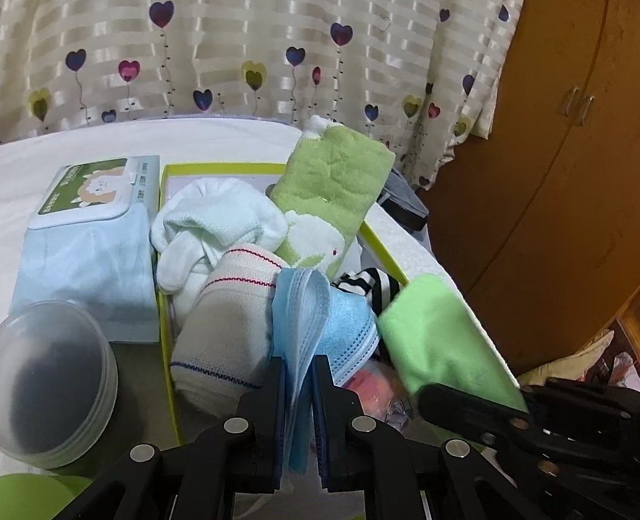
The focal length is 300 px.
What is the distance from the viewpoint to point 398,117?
0.820 metres

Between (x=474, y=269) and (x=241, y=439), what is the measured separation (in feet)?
3.287

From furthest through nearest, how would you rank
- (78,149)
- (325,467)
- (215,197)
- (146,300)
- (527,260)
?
(527,260) → (78,149) → (215,197) → (146,300) → (325,467)

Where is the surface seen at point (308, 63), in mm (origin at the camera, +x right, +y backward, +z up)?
(-17, -609, 462)

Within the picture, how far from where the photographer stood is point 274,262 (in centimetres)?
14.0

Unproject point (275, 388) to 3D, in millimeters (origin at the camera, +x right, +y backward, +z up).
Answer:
(-14, -93, -42)

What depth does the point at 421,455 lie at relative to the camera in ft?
0.220

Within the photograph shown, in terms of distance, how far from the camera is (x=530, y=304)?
0.739 m

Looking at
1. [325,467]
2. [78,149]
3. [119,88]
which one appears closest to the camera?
[325,467]

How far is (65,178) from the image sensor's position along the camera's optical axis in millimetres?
145

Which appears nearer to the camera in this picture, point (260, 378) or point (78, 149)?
point (260, 378)

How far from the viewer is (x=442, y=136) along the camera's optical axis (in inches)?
32.20

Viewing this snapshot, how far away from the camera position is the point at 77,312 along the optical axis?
9.2 centimetres

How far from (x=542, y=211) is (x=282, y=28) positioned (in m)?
0.799

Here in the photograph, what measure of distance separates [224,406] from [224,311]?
0.040m

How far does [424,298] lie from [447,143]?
0.855 metres

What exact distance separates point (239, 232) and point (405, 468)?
0.125 m

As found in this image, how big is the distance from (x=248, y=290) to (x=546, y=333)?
0.919 meters

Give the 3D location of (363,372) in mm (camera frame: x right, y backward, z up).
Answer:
(21, -137, -53)

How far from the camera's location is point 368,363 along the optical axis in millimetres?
140

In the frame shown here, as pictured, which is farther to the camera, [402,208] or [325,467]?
[402,208]

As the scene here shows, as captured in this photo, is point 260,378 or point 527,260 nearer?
point 260,378

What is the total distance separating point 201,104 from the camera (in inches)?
21.40
